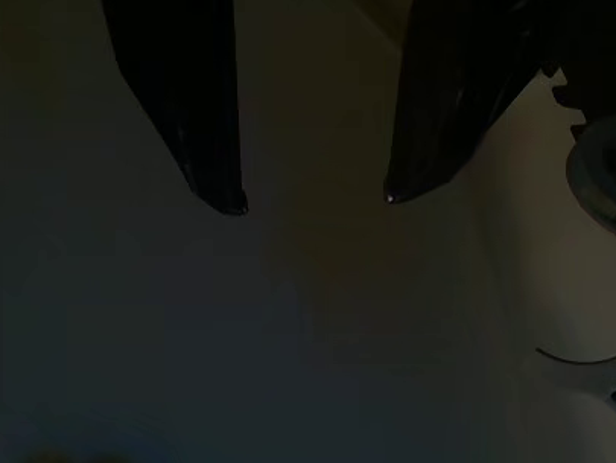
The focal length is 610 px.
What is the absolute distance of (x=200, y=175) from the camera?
0.302 ft

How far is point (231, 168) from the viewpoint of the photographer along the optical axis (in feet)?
0.31

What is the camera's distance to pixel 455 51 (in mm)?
80

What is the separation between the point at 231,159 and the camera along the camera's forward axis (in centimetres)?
9.3

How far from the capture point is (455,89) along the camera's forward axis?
8.3 centimetres
